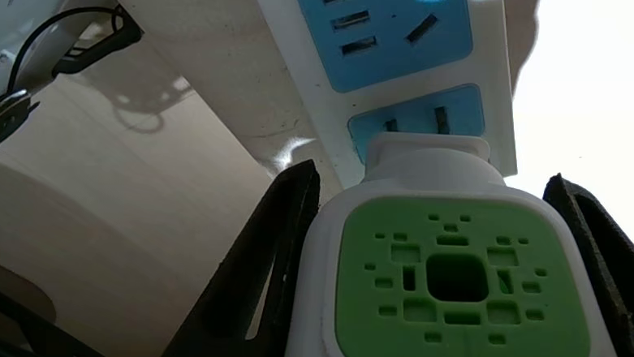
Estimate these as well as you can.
Work out how far pixel (12, 42) is from the camera's viewpoint. [centimetres] Tell me briefly.
68.3 centimetres.
pixel (129, 226) vs pixel (144, 53), which is further away
Tell me briefly.
Pixel (129, 226), I'd say.
Does pixel (30, 175) sit beyond the 60 centimetres mark from the camera? Return a boolean.
True
Distance from camera to pixel (243, 187): does it exceed 50 centimetres? Return a boolean.
True
